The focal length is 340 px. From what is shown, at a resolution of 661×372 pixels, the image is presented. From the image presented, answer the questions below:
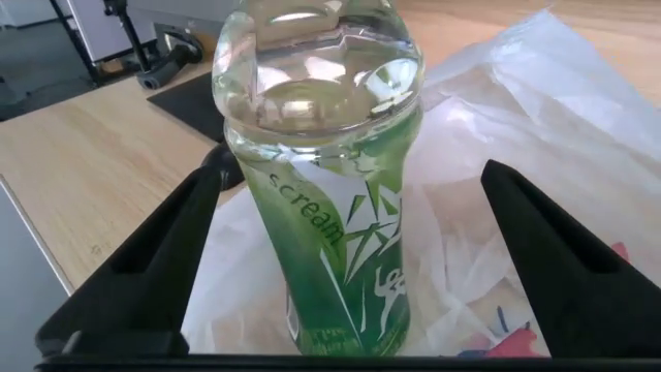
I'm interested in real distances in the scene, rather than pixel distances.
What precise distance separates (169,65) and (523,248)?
659 mm

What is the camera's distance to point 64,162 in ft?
1.32

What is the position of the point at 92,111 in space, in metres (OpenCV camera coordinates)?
(-0.364, -0.118, 0.519)

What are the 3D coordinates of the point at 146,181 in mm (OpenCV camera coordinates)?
(-192, -7, 355)

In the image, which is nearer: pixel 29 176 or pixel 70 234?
pixel 70 234

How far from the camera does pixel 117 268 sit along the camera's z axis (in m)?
0.07

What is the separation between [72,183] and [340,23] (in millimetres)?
405

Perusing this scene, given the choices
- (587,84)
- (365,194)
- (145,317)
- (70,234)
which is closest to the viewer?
(145,317)

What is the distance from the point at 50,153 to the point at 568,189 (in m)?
0.54

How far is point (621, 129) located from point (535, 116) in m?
0.04

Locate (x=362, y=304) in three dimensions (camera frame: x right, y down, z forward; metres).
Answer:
(0.012, 0.045, 0.132)

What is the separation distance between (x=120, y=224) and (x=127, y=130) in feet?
0.65

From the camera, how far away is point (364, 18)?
0.244ft

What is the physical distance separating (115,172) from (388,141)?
0.38m

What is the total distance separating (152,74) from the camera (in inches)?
22.53

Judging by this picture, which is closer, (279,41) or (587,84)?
(279,41)

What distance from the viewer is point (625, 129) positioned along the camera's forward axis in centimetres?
15.5

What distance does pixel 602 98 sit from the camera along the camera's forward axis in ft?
0.51

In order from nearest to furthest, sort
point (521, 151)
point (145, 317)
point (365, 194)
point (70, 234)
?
1. point (145, 317)
2. point (365, 194)
3. point (521, 151)
4. point (70, 234)

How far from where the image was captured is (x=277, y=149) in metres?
0.08

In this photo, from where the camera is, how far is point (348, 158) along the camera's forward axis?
0.280 ft

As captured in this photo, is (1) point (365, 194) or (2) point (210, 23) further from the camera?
(2) point (210, 23)

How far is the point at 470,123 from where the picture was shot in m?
0.22
